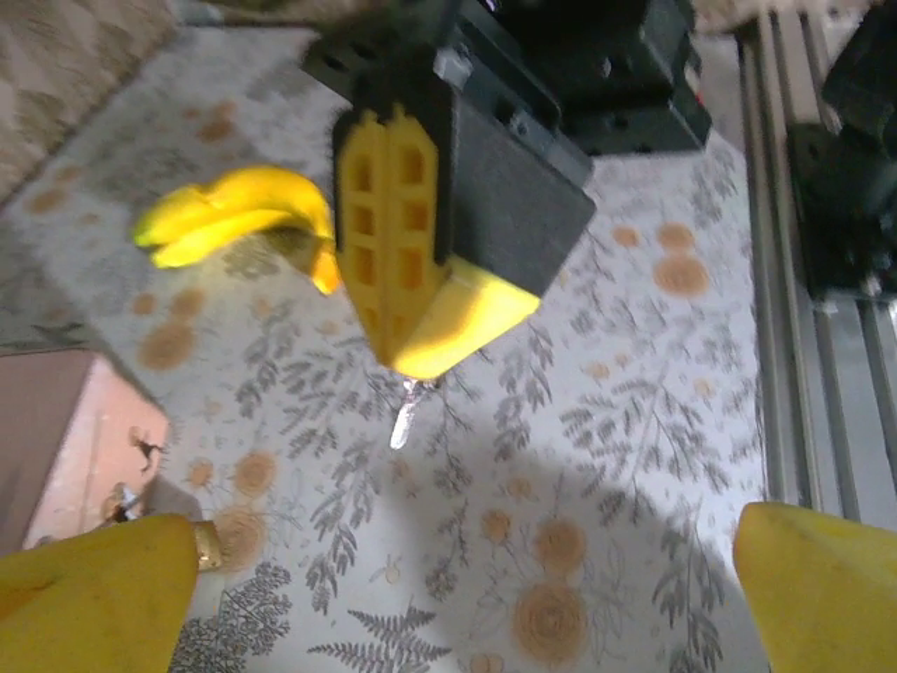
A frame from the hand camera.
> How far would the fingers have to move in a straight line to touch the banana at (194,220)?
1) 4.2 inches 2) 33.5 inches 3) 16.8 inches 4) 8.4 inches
3
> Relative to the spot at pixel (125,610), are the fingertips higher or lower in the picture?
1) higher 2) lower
1
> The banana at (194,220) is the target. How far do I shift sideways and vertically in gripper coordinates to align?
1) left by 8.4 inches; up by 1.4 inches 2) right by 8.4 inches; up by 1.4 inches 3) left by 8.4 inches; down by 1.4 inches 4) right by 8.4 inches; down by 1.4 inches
3
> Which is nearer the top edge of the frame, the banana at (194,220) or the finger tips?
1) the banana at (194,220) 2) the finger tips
1
